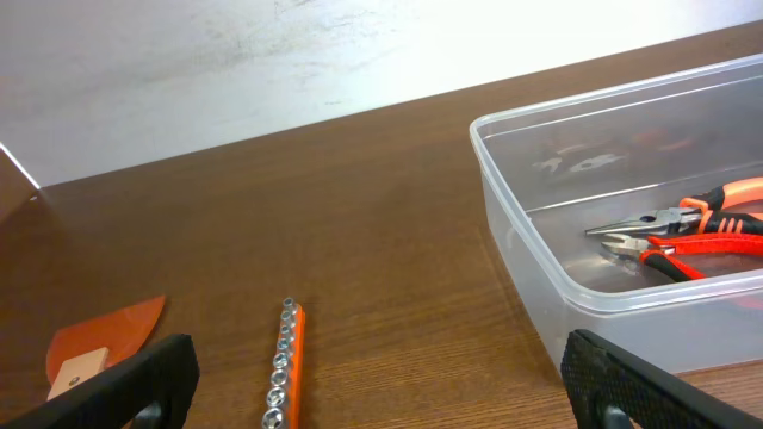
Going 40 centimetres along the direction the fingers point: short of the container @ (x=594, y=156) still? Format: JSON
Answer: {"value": false}
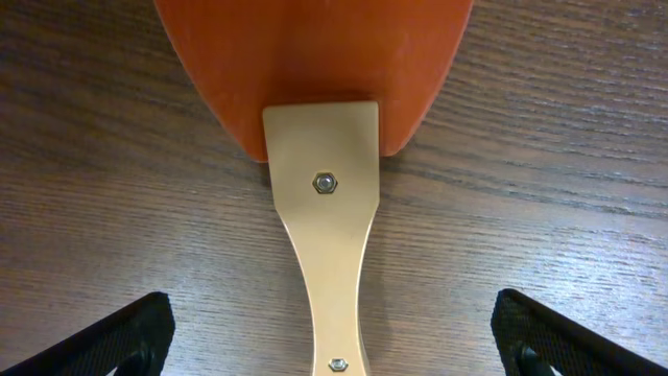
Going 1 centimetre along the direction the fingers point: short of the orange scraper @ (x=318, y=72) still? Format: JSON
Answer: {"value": true}
